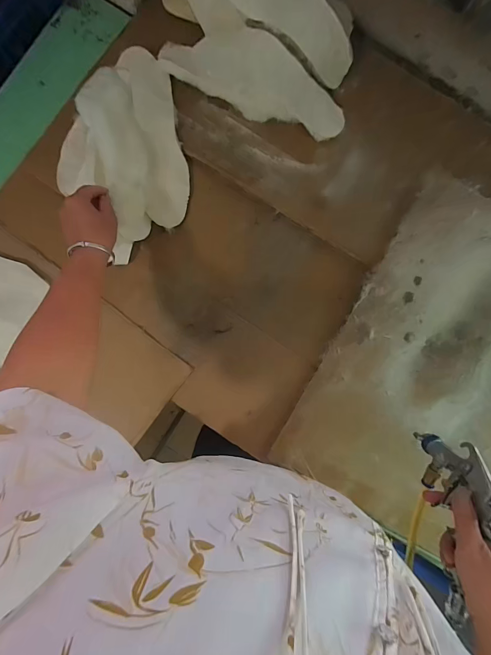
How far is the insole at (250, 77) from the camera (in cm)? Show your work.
Opposite edges: (169, 43), (334, 138)
True span ~ 32.5 cm
Span in the image = sqrt((334 - 169)**2 + (138 - 43)**2) = 190 px
Focal length ~ 320 px
Distance from the camera = focal length * true span / span in the image = 320 * 32.5 / 190 = 54.7 cm
